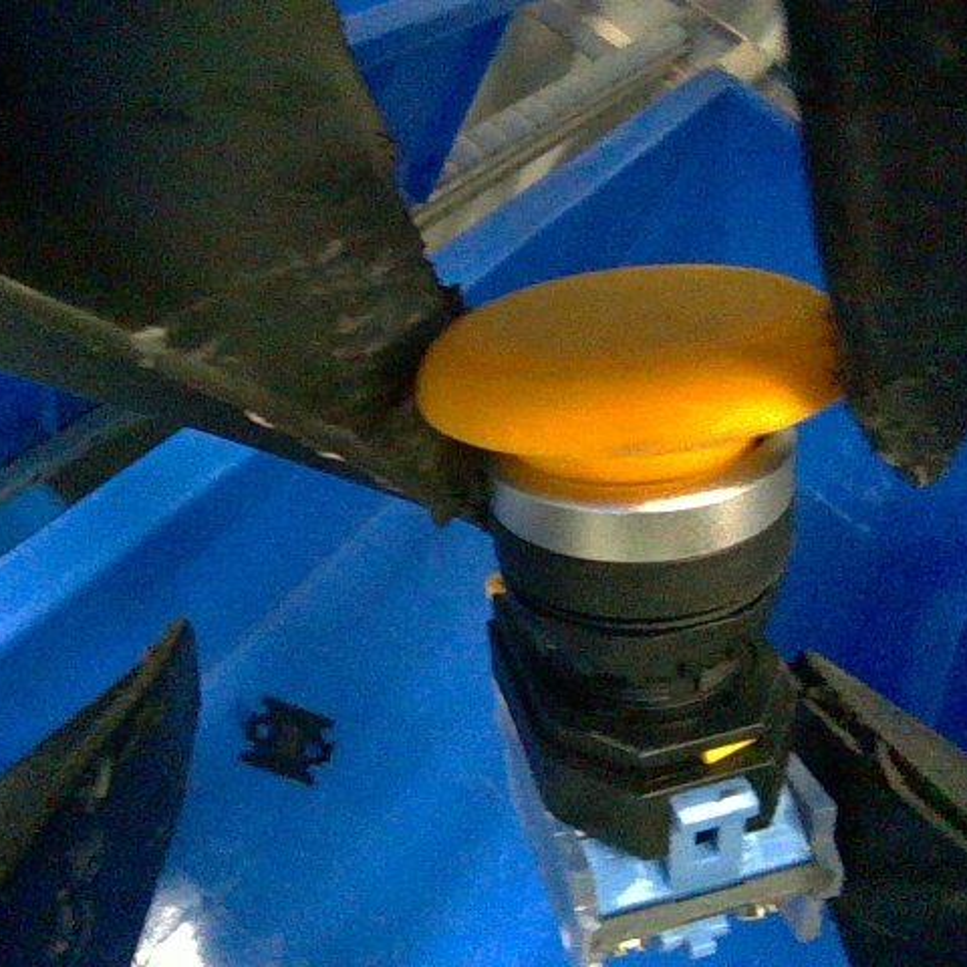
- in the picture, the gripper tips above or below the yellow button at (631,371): below
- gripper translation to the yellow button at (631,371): 0.3 in to the right, 1.9 in up and 0.7 in back
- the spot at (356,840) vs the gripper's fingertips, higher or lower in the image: lower
